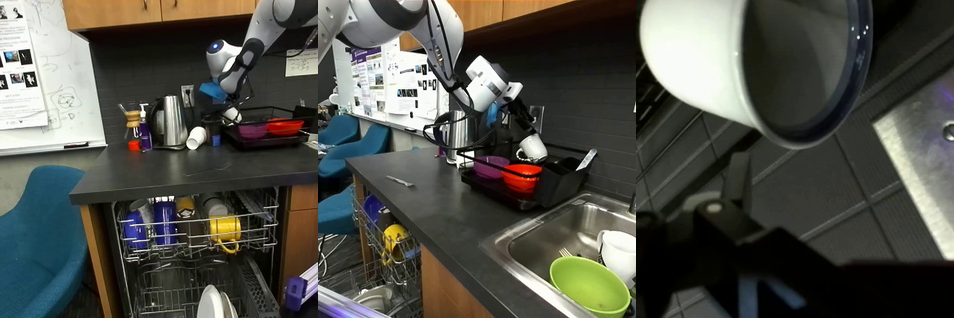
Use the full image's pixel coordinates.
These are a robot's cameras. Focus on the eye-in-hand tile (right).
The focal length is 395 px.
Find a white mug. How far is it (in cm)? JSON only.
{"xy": [696, 39], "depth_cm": 15.6}
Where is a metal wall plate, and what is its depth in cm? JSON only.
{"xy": [916, 140], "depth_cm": 18.6}
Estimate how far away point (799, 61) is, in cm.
19.9
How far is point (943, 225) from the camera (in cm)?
17.6
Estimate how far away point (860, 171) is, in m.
0.21
